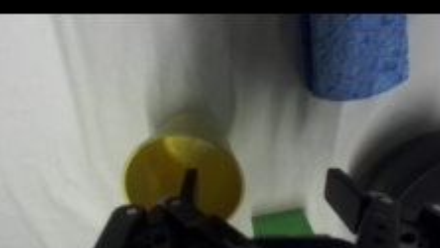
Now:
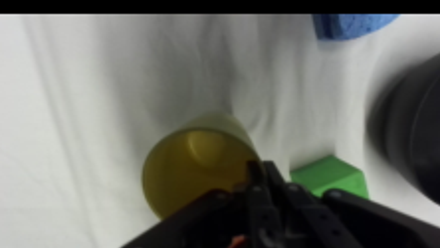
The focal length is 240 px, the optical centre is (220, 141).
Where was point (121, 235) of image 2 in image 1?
[75, 245]
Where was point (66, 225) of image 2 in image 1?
[23, 228]
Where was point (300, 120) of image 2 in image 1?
[269, 169]
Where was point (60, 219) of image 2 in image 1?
[17, 222]
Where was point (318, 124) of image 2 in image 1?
[290, 176]
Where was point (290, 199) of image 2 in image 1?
on the gripper
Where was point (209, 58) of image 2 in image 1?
[170, 92]
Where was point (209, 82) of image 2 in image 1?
[169, 117]
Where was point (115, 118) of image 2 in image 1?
[68, 140]
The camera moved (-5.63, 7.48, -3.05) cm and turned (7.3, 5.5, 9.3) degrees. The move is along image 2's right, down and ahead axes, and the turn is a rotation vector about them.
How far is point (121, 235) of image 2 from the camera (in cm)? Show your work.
Match in image 1: (75, 245)
Lens distortion: small
With the camera's turn undone = (75, 245) rotated by (-7.3, -5.5, -9.3) degrees = (53, 320)
Disparity in y = 320 − 235 = 85 px
Pixels from centre = 320 − 141 = 179 px
Depth = (focal length × move down − pixels from centre × move ahead) / disparity = (240 × 7.48 − 179 × (-3.05)) / 85 = (1795.2 − (-545.95)) / 85 = 2341.15 / 85 = 27.5 cm
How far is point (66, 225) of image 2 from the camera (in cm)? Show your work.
Match in image 1: (23, 228)
Lens distortion: small
With the camera's turn undone = (23, 228) rotated by (-7.3, -5.5, -9.3) degrees = (-12, 313)
Disparity in y = 313 − 225 = 88 px
Pixels from centre = 313 − 141 = 172 px
Depth = (focal length × move down − pixels from centre × move ahead) / disparity = (240 × 7.48 − 172 × (-3.05)) / 88 = (1795.2 − (-524.6)) / 88 = 2319.8 / 88 = 26.4 cm
